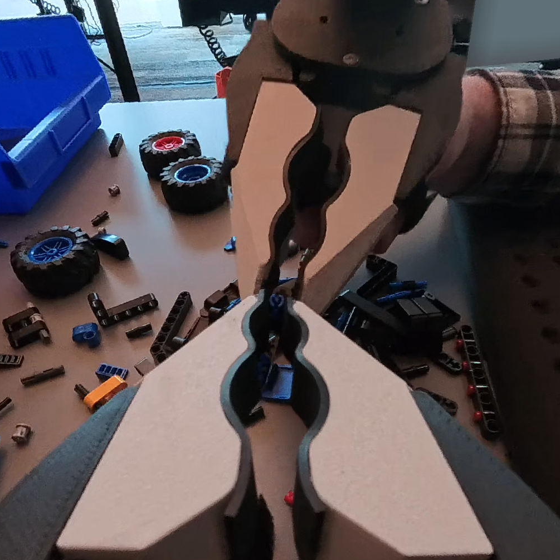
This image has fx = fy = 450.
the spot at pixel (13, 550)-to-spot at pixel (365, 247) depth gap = 4.2 inches
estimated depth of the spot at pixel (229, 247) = 13.6 inches
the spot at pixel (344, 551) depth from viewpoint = 2.5 inches
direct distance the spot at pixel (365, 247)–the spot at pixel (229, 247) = 7.6 inches
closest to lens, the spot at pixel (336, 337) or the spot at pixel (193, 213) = The spot at pixel (336, 337)
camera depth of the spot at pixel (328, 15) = 7.8 inches
